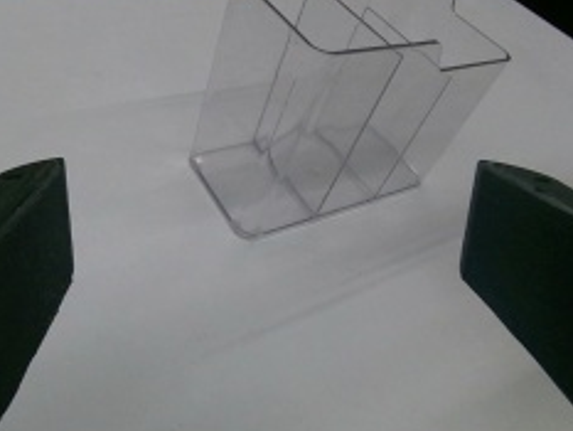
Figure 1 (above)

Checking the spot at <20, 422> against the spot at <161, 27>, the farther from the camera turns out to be the spot at <161, 27>.
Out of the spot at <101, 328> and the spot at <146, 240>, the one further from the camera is the spot at <146, 240>.
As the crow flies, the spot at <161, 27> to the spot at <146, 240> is 7.1in.
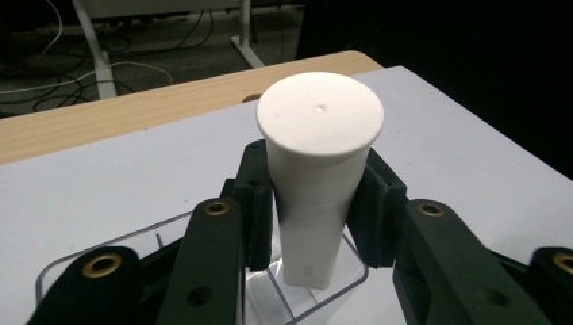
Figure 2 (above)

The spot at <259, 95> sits 15.9in from the camera.
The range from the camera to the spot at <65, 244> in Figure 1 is 3.8in.
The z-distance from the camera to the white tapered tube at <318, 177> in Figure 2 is 2.9in.
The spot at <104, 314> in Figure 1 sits 7.8in from the camera.
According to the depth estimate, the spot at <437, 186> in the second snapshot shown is 12.0in from the camera.
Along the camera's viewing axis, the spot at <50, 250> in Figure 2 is 8.4in out.
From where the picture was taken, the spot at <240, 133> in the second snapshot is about 12.6in away.
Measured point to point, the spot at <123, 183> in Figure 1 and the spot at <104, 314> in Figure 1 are 2.8in apart.
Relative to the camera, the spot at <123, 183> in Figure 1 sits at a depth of 9.6in.
